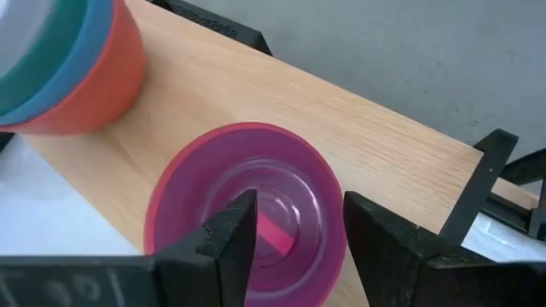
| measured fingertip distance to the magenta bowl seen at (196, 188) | 4 inches |
